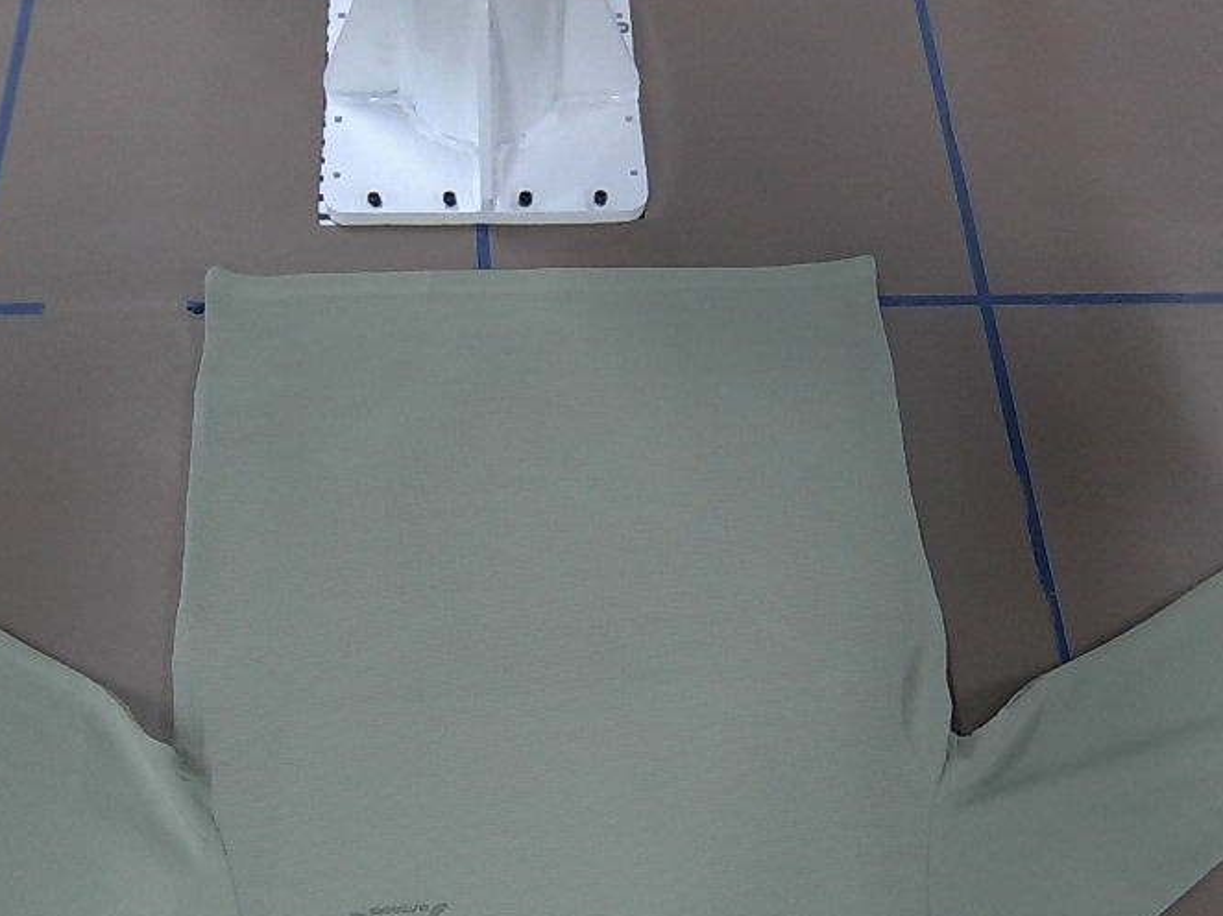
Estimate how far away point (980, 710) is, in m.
0.872
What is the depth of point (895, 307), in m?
1.016
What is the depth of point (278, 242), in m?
1.014
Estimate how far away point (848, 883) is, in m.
0.817
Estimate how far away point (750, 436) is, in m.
0.957
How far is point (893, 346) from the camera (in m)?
0.998
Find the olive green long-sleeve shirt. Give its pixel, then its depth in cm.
(562, 697), 86.0 cm
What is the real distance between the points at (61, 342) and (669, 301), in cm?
46.7
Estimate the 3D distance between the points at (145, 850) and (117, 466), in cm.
29.0
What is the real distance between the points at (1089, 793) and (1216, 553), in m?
0.224
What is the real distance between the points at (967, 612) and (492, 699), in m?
0.342
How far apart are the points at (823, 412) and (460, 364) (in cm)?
27.6
